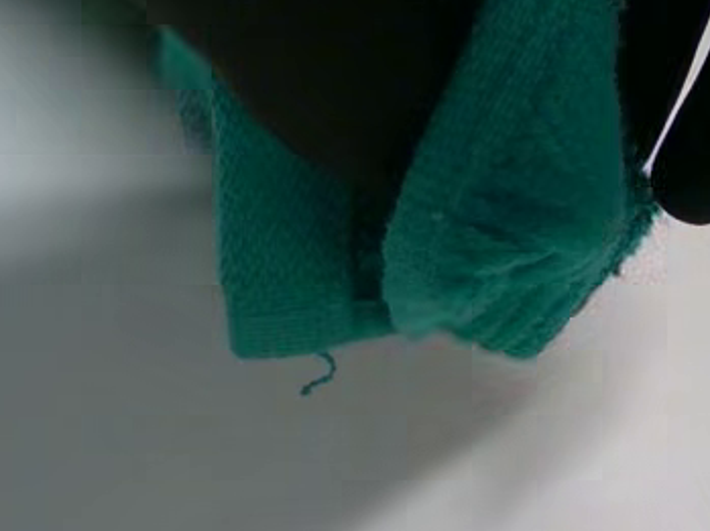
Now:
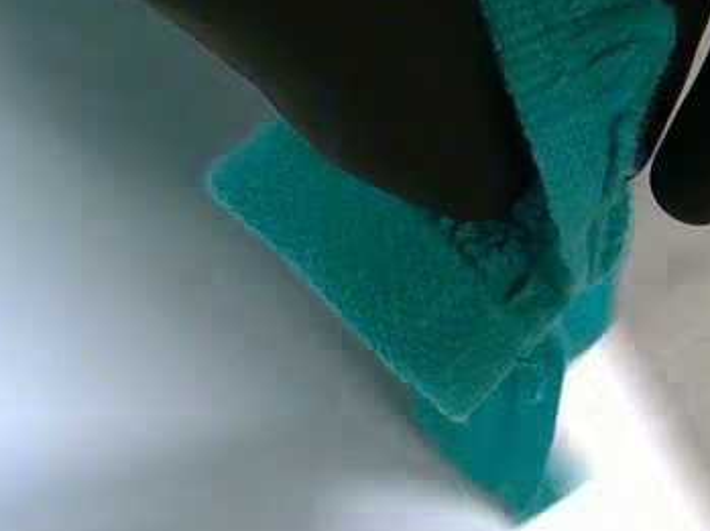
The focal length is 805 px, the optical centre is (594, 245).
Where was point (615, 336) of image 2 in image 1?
out of view
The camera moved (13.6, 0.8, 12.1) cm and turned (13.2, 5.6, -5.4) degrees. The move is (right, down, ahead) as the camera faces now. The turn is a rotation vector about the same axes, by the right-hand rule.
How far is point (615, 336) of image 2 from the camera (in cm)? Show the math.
In image 1: out of view, so can't triangulate
Estimated depth ≈ 58.1 cm
